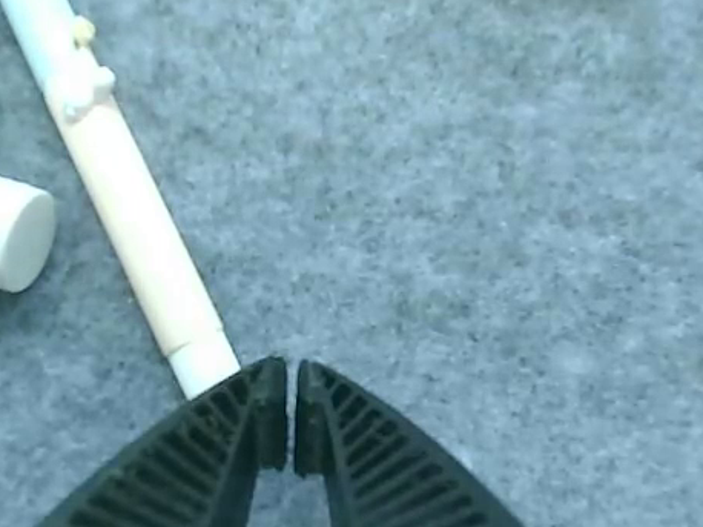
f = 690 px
**Question:** What's the depth of point (180, 521) in this frame?
**Answer:** roughly 8.7 centimeters

**Question:** Please tell me the depth of point (453, 169) as seen from the camera.
**Answer:** roughly 14.2 centimeters

**Question:** If I drew a straight line from point (252, 28) to point (453, 169), how long would it be?
**Answer:** roughly 5.1 centimeters

**Question:** What's the depth of point (565, 355) in this frame?
**Answer:** roughly 13.9 centimeters

**Question:** Find the depth of point (252, 28).
**Answer:** roughly 14.3 centimeters

**Question:** Are the camera and point (441, 142) separated by more than 8.7 centimeters? (Y/N)
**Answer:** Y

